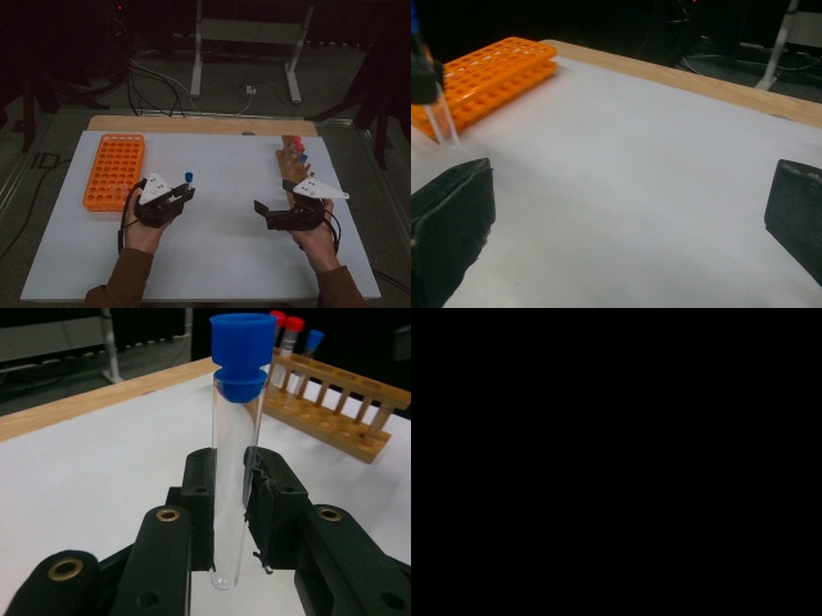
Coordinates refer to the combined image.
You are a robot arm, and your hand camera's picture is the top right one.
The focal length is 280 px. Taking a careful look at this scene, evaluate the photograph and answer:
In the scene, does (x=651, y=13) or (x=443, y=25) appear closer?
(x=443, y=25)

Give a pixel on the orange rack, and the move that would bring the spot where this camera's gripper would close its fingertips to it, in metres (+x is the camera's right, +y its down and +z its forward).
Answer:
[488, 77], offset (-0.190, -0.118, 0.285)

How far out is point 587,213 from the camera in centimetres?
27.0

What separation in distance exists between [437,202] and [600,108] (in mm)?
354

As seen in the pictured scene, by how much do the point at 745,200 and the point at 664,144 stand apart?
0.359ft

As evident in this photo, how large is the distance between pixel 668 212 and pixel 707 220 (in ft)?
0.114

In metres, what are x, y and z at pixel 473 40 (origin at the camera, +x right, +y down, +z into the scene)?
(-0.547, -0.434, 1.029)

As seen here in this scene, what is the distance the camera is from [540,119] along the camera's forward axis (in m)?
0.392

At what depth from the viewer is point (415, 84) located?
0.554 feet

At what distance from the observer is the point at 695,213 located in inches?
10.48

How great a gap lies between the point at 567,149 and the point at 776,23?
1908mm

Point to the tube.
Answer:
(438, 121)

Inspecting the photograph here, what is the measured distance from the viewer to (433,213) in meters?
0.058

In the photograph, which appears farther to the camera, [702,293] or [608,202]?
[608,202]

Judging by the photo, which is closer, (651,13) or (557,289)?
(557,289)

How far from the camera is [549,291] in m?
0.216

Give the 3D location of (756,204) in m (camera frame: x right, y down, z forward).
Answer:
(0.132, 0.048, 0.272)

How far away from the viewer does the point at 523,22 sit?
1.255 metres

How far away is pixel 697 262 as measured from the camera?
0.231m
